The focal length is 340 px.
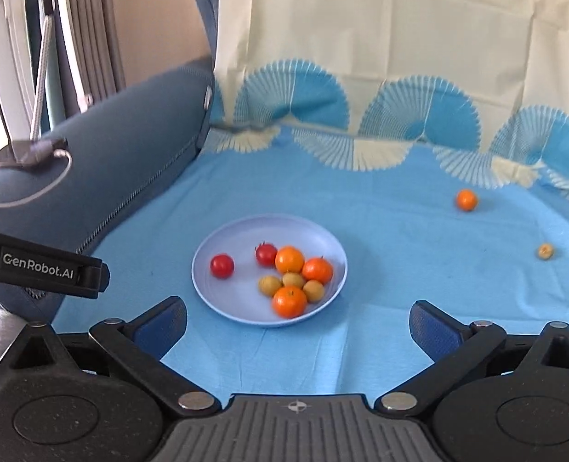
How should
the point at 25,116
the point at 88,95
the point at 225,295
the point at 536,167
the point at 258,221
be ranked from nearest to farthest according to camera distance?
the point at 225,295 → the point at 258,221 → the point at 536,167 → the point at 88,95 → the point at 25,116

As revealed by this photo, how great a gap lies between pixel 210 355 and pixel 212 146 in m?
0.51

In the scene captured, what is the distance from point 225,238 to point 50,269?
1.135 feet

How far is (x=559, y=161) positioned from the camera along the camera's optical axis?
57.9cm

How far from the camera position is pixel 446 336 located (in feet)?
0.32

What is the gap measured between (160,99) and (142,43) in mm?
516

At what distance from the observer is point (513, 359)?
74 millimetres

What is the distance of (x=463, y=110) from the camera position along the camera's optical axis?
2.060 ft

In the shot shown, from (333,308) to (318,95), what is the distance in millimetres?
483

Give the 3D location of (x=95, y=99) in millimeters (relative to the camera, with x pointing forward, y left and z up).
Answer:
(933, 613, 417)

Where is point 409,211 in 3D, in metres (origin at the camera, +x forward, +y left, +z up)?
(0.537, -0.203, 0.031)

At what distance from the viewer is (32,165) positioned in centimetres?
36.8

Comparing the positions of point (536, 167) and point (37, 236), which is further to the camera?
point (536, 167)

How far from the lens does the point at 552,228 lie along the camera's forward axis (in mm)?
462

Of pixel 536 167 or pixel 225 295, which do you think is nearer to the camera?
pixel 225 295

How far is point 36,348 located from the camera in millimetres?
73

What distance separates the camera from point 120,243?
0.47 m

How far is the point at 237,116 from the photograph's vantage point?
74.9cm

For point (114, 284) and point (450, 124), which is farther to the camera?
point (450, 124)

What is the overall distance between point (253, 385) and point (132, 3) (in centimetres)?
112.3

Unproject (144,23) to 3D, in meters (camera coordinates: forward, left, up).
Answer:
(0.886, 0.456, 0.655)

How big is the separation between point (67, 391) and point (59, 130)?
1.859 feet

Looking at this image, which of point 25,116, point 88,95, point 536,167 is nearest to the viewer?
point 536,167
